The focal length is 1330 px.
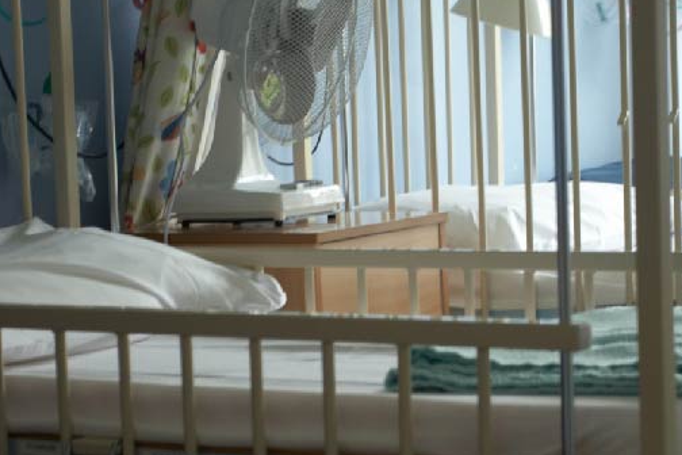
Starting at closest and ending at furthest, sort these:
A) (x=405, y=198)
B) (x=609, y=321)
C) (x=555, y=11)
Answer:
(x=555, y=11) → (x=609, y=321) → (x=405, y=198)

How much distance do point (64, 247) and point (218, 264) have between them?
35 centimetres

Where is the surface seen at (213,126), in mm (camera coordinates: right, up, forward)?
(-260, 205, 2717)

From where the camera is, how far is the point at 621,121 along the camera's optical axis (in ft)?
8.36

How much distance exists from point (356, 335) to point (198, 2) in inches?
48.1

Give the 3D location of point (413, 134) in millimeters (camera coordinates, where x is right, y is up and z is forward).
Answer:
(248, 317, 4560)

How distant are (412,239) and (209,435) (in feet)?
4.00

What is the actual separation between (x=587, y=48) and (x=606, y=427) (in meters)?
4.30

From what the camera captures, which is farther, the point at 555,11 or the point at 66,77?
the point at 66,77

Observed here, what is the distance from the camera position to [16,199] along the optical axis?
3066 millimetres

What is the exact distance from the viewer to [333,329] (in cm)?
144

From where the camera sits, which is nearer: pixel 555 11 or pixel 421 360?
pixel 555 11

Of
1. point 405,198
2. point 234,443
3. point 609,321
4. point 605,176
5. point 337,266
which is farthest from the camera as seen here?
point 605,176

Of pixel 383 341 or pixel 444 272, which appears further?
pixel 444 272

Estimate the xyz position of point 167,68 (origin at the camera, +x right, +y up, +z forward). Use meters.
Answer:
(-0.34, 0.31, 2.64)

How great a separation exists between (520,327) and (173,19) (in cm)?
147

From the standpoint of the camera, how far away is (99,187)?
130 inches

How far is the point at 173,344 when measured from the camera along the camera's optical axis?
2032 mm

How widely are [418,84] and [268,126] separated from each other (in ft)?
7.65

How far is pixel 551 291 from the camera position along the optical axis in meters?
3.33

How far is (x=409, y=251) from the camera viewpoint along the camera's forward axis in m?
2.36

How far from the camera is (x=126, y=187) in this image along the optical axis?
8.79 ft

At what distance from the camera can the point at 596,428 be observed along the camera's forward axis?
1466 millimetres
